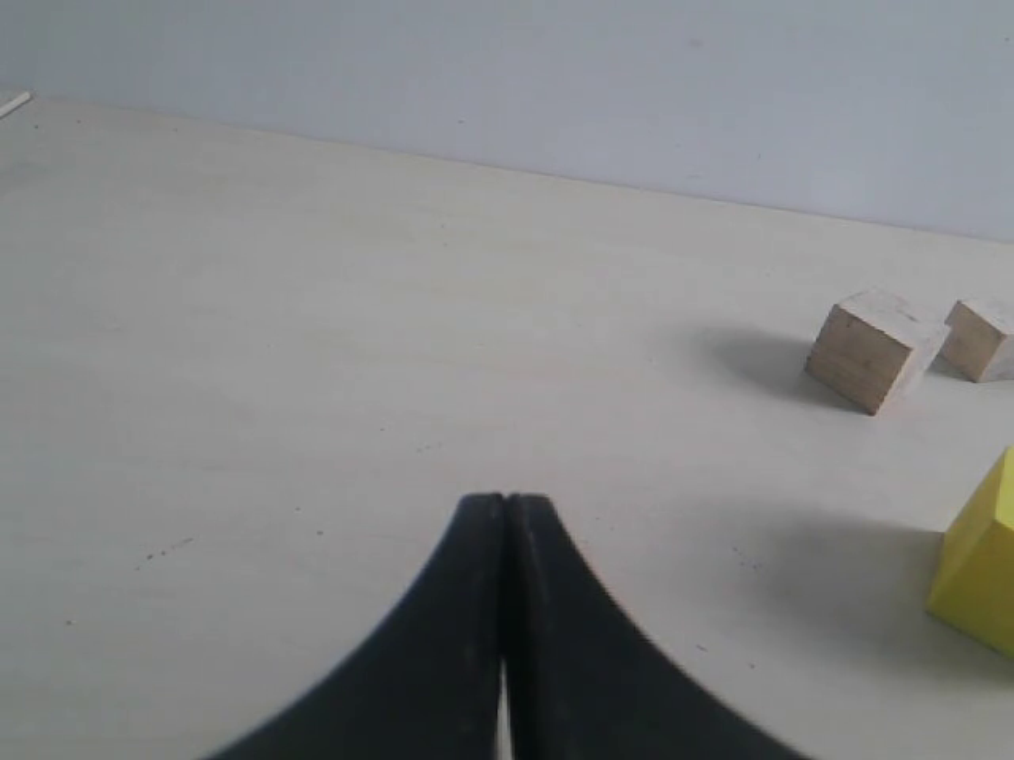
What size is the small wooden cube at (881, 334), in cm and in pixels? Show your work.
Physical span ~ 6.9 cm
Opposite edges: (845, 397), (903, 299)
Apparent span = sqrt((903 - 845)**2 + (397 - 299)**2) = 114 px
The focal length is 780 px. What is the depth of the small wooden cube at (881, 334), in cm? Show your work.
Distance from the camera = focal length * physical span / apparent span = 780 * 6.9 / 114 = 47.2 cm
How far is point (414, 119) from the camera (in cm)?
64.7
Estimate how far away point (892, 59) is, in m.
0.610
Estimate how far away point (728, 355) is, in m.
0.487
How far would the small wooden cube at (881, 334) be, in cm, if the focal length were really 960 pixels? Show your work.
Distance from the camera = focal length * physical span / apparent span = 960 * 6.9 / 114 = 58.1 cm
